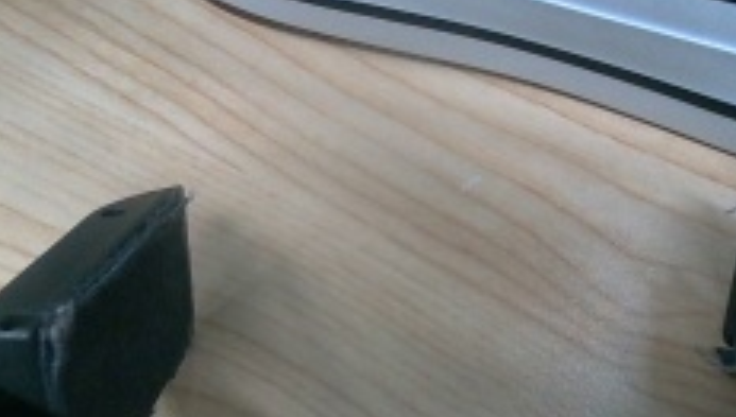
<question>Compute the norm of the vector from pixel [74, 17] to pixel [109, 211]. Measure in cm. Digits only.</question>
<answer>6.4</answer>
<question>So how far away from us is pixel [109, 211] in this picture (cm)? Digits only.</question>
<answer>8.5</answer>
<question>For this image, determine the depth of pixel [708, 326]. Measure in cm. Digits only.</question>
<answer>10.2</answer>
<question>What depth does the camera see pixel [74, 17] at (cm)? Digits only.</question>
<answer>13.2</answer>
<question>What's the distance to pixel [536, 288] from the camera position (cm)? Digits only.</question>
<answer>10.6</answer>
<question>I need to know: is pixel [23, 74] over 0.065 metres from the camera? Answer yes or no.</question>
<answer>yes</answer>
